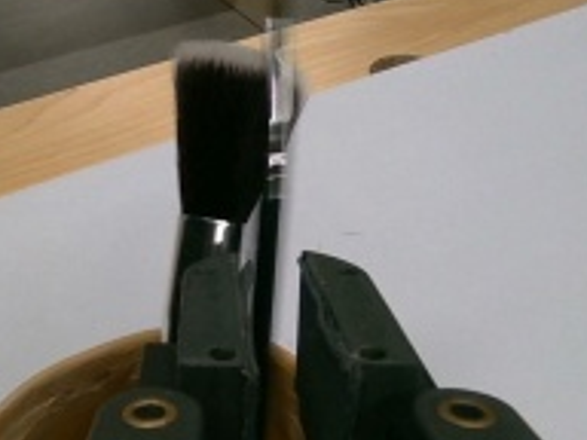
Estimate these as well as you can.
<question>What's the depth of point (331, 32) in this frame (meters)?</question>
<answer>Around 0.441 m</answer>
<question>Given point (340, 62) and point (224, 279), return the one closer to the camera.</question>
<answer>Point (224, 279)</answer>
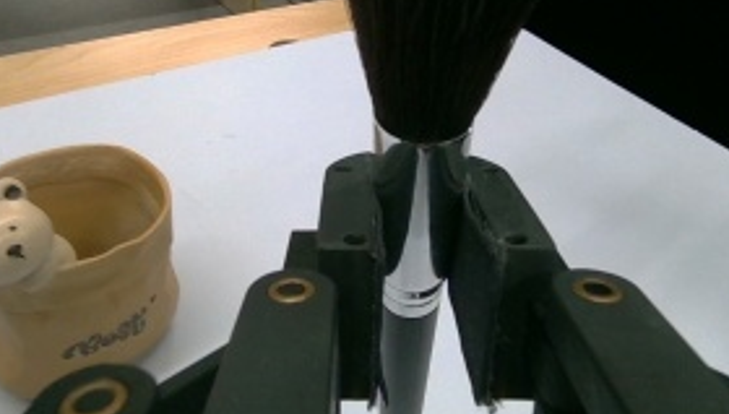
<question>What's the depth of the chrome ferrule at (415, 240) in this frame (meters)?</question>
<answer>Around 0.093 m</answer>
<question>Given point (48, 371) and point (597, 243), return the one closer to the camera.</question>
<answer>Point (48, 371)</answer>
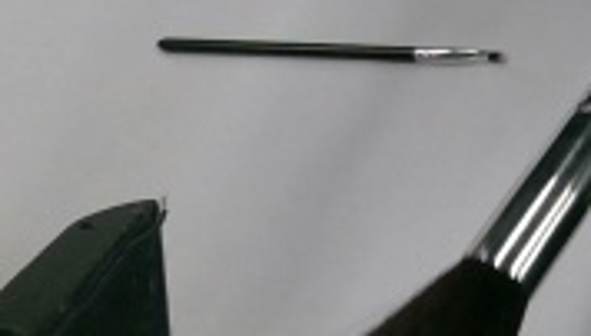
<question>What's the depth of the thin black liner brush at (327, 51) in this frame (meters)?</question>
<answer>Around 0.309 m</answer>
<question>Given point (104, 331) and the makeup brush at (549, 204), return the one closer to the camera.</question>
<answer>Point (104, 331)</answer>
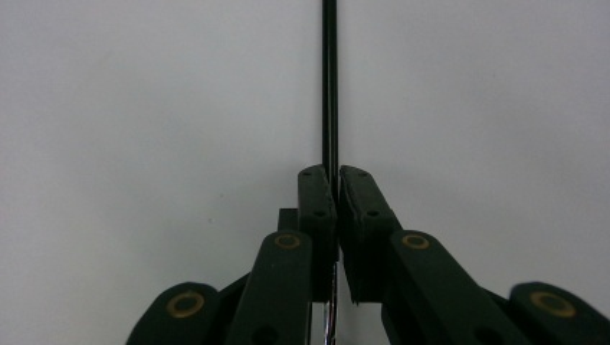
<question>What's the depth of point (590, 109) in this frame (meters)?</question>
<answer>Around 0.120 m</answer>
